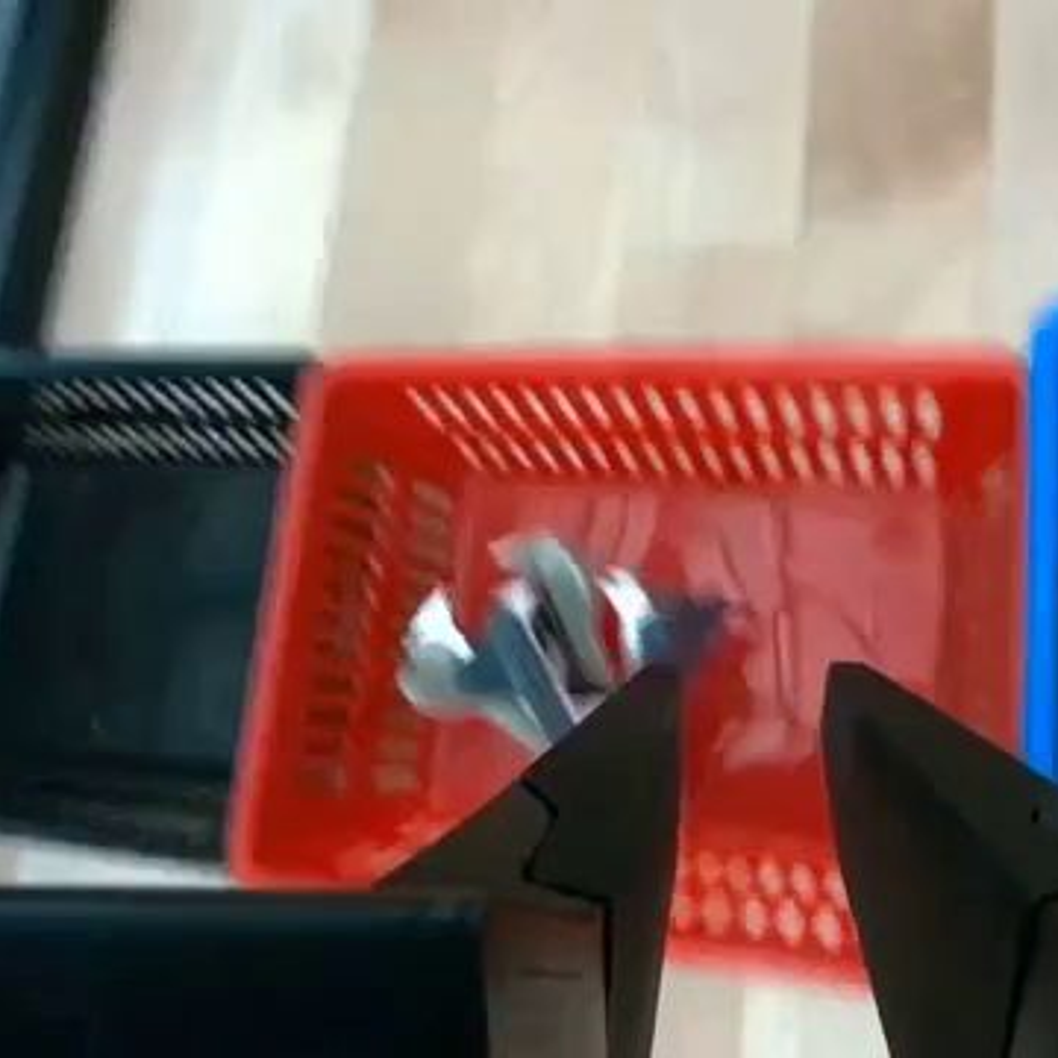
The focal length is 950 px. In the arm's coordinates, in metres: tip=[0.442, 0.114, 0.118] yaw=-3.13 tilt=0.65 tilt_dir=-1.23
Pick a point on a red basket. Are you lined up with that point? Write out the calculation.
Red basket: at (653, 504)
Going straight down, the gripper lands at: (830, 750)
Error right in the picture: about -0.041 m
Error up in the picture: about 0.061 m
Picture right, in the arm's axes = (cos(yaw), sin(yaw)) = (cos(-3.13), sin(-3.13)) = (-1.000, -0.012)
Picture up, in the arm's axes = (-sin(yaw), cos(yaw)) = (0.012, -1.000)
Move = error right * picture right + error up * picture up = -0.041 * (-1.000, -0.012) + 0.061 * (0.012, -1.000) = (0.042, -0.061) m
Goal = tip + move = (0.442, 0.114) + (0.042, -0.061) = (0.484, 0.053) m
Distance to move = sqrt(0.042^2 + (-0.061)^2) = 0.074 m
Lined up (within 0.02 m)? 0.074 >= 0.02, so no
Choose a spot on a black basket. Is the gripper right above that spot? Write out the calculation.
Black basket: at (7, 636)
Going straight down, the gripper lands at: (830, 750)
Error right in the picture: about -0.240 m
Error up in the picture: about 0.037 m
Picture right, in the arm's axes = (cos(yaw), sin(yaw)) = (cos(-3.13), sin(-3.13)) = (-1.000, -0.012)
Picture up, in the arm's axes = (-sin(yaw), cos(yaw)) = (0.012, -1.000)
Move = error right * picture right + error up * picture up = -0.240 * (-1.000, -0.012) + 0.037 * (0.012, -1.000) = (0.240, -0.034) m
Goal = tip + move = (0.442, 0.114) + (0.240, -0.034) = (0.682, 0.080) m
Distance to move = sqrt(0.240^2 + (-0.034)^2) = 0.242 m
Lined up (within 0.02 m)? 0.242 >= 0.02, so no
